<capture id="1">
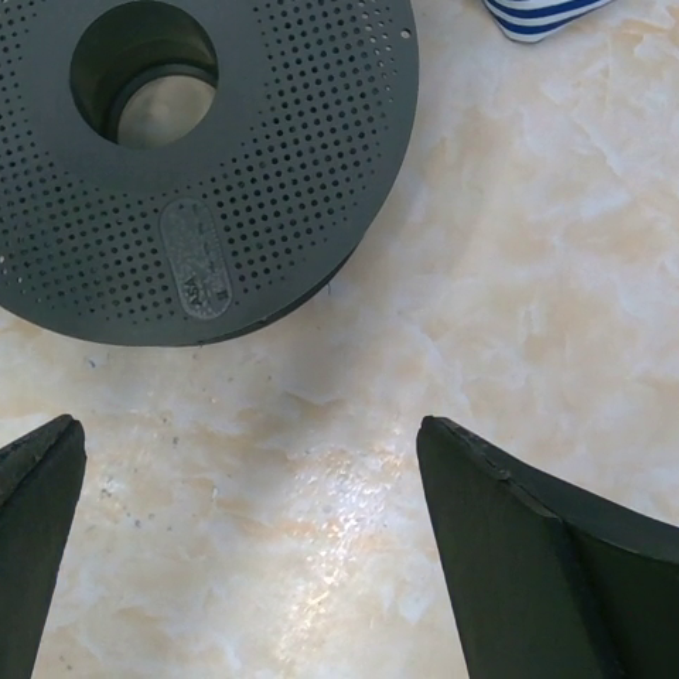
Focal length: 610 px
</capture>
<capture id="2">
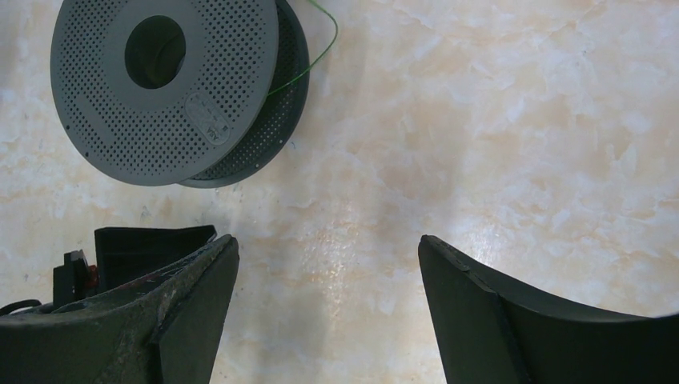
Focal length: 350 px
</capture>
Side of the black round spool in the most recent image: left.
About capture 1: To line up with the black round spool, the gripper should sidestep left.
